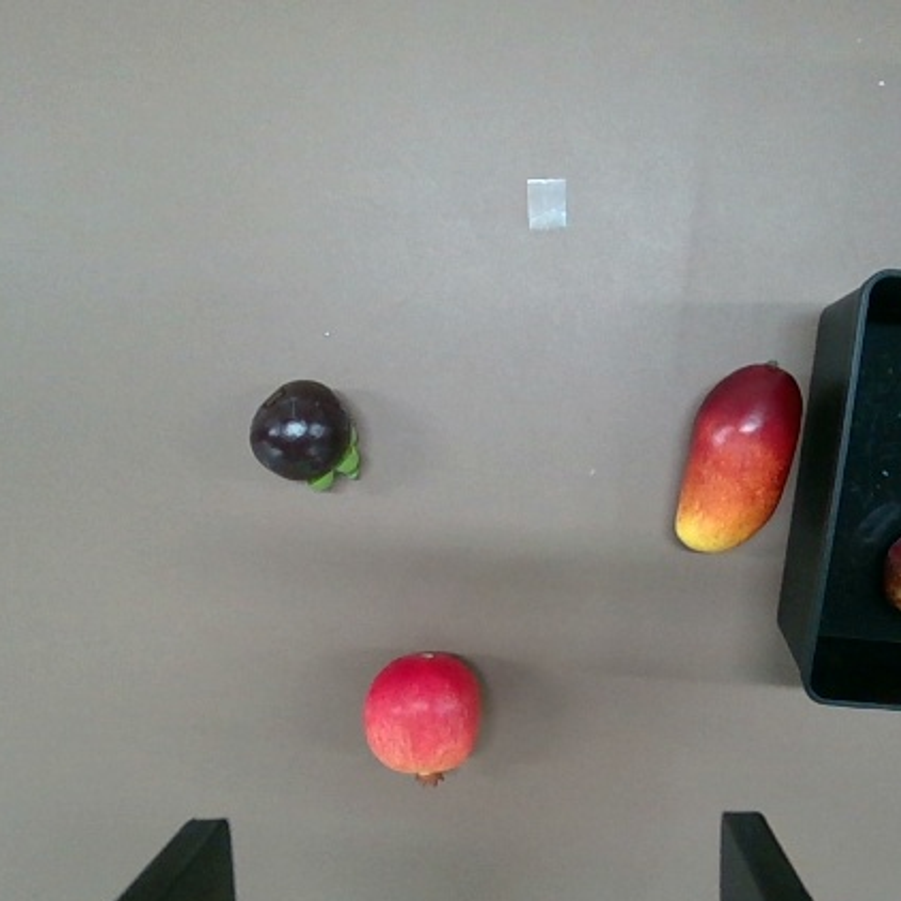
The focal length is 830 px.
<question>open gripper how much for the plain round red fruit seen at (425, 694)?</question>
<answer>roughly 7.3 cm</answer>
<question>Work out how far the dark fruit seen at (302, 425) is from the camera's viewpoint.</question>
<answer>Around 49.5 cm.</answer>
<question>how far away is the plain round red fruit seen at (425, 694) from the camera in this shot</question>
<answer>Somewhere near 51.9 cm.</answer>
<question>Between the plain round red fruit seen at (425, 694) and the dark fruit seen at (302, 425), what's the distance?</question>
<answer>~18.2 cm</answer>
